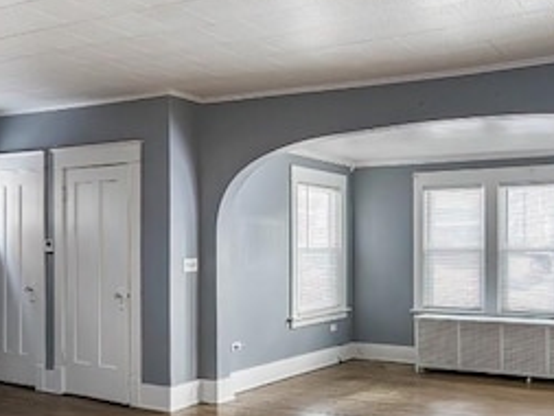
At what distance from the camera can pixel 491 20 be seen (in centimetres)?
377

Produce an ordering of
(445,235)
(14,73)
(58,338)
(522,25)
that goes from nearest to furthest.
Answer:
(522,25) < (14,73) < (58,338) < (445,235)

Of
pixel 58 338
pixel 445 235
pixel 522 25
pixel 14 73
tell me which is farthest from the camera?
pixel 445 235

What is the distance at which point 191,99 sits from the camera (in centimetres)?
607

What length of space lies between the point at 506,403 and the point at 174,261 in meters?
3.14

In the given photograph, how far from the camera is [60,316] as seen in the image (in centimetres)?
648

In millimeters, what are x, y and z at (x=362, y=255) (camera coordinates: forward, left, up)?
(8374, -1092, -603)

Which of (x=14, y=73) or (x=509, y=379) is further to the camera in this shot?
(x=509, y=379)

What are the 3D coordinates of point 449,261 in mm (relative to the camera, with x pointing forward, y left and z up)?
(7677, -2038, -633)

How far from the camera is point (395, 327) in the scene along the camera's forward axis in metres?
8.03

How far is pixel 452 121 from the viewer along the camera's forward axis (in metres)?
4.83

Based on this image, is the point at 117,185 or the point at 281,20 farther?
the point at 117,185

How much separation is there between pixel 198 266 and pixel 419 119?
93.0 inches

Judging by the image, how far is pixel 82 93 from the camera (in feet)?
19.8

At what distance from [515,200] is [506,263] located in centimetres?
71

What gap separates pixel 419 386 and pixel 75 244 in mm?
3527

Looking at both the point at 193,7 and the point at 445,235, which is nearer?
the point at 193,7

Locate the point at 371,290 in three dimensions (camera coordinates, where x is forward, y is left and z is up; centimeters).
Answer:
(826, -119, -103)

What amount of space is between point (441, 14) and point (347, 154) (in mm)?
4136

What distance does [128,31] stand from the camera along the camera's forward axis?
14.2 feet

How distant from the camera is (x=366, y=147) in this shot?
7.37 metres

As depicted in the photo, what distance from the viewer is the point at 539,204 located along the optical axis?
7.08 m

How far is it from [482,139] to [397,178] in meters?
1.83
